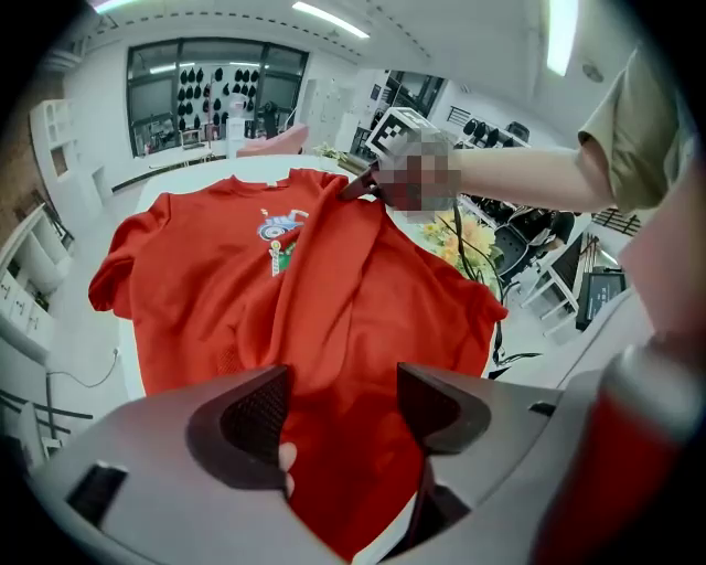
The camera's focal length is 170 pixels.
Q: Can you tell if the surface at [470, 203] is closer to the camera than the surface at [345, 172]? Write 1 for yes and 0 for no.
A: 0
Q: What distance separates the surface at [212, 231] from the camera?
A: 175 mm
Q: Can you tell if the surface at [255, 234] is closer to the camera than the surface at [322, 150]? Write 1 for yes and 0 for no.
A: 1
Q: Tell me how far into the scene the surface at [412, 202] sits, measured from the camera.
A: 217 mm
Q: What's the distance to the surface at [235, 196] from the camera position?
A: 244 mm
